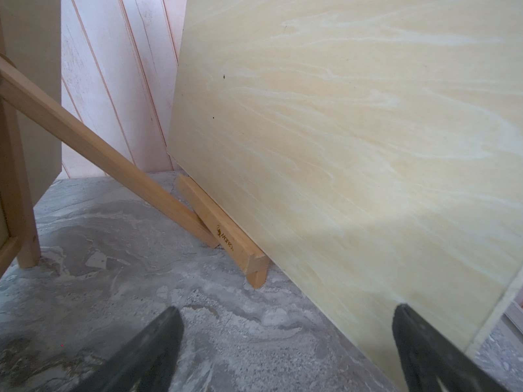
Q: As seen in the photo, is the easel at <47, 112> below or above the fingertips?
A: above
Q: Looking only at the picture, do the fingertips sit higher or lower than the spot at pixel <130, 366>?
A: higher
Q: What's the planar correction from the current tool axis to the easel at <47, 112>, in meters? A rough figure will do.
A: 0.18 m to the left; 0.07 m up
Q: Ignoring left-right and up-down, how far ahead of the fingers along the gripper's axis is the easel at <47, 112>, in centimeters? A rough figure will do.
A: approximately 11 cm
